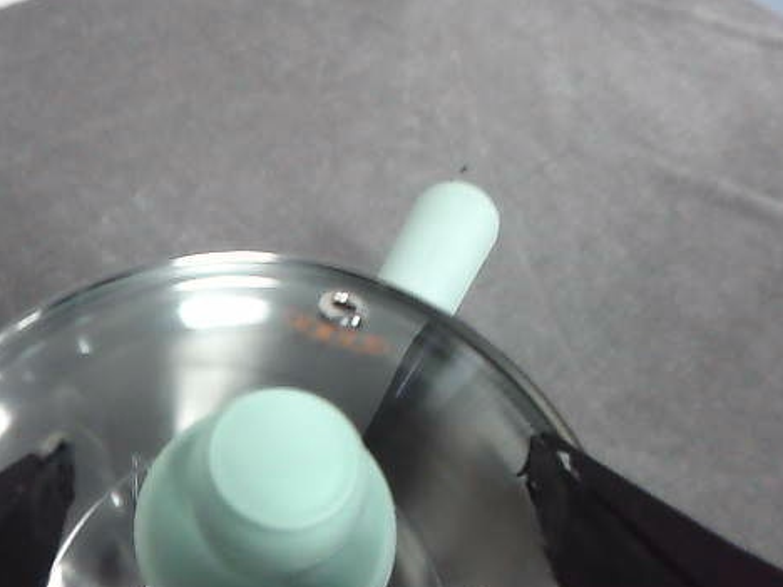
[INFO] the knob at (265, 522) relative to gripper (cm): left 1 / down 1 / back 0
